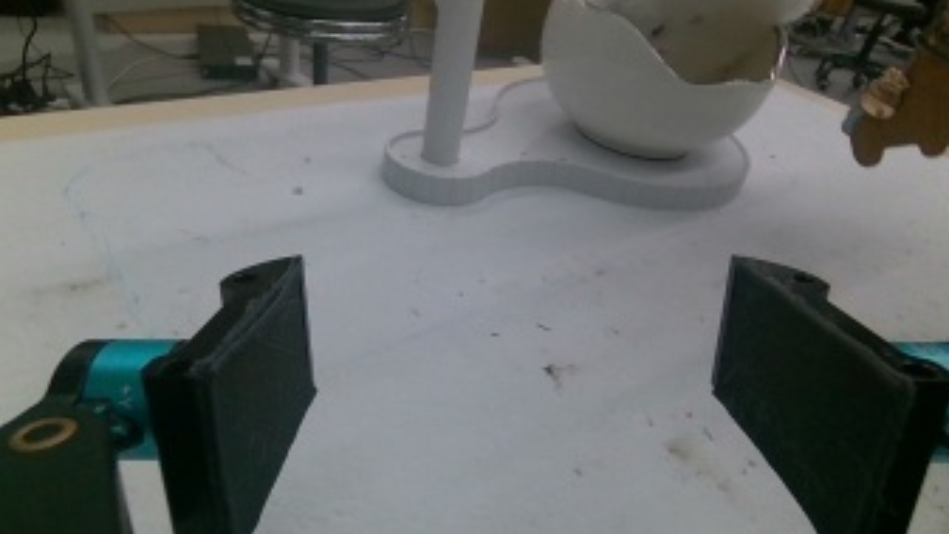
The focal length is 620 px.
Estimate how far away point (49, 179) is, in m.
0.28
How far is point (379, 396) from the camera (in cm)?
20.5
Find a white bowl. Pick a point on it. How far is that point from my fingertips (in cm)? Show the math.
Where the fingertips would meet: at (513, 331), depth ≈ 11.4 cm
White bowl: at (653, 114), depth ≈ 32.9 cm
Ahead = object depth - fingertip depth = 32.9 - 11.4 = 21.5 cm
Right of the fingertips ≈ 9.4 cm
Down from the fingertips ≈ -10.3 cm
Total distance = sqrt(ahead^2 + right^2 + down^2) = sqrt(21.5^2 + 9.4^2 + (-10.3)^2) = 25.6 cm
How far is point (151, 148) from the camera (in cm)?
31.3
